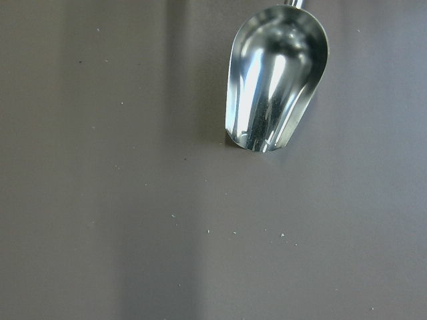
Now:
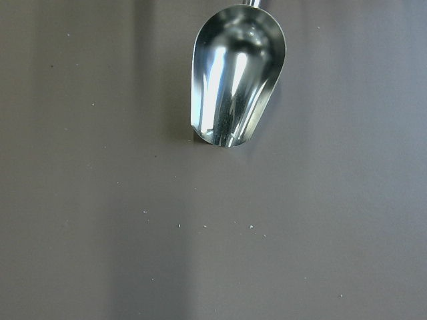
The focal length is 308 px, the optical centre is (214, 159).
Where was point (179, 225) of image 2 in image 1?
[208, 231]
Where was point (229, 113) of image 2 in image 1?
[265, 117]
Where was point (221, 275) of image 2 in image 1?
[250, 283]
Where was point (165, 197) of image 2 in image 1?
[195, 201]
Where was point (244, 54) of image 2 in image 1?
[283, 56]
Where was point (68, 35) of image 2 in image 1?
[98, 29]
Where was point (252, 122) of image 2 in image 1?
[289, 128]
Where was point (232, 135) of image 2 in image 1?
[267, 140]
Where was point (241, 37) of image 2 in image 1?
[280, 38]
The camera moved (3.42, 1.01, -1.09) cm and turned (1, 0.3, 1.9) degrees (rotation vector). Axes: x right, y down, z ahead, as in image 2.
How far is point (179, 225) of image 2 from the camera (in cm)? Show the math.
In image 1: (208, 231)
Lens distortion: small
With the camera's turn undone = (208, 231) rotated by (-1, -0.3, -1.9) degrees = (209, 237)
Parallax in x = 209 - 179 = 30 px
Pixels from centre = 209 - 214 = -5 px
Depth = (focal length * move right - pixels from centre * move ahead) / parallax = (308 * 3.42 - (-5) * (-1.09)) / 30 = (1053.36 - 5.45) / 30 = 1047.91 / 30 = 34.9 cm
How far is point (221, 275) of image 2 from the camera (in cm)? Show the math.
In image 1: (250, 283)
Lens distortion: small
With the camera's turn undone = (250, 283) rotated by (-1, -0.3, -1.9) degrees = (253, 288)
Parallax in x = 253 - 221 = 32 px
Pixels from centre = 253 - 214 = 39 px
Depth = (focal length * move right - pixels from centre * move ahead) / parallax = (308 * 3.42 - 39 * (-1.09)) / 32 = (1053.36 - (-42.51)) / 32 = 1095.87 / 32 = 34.2 cm
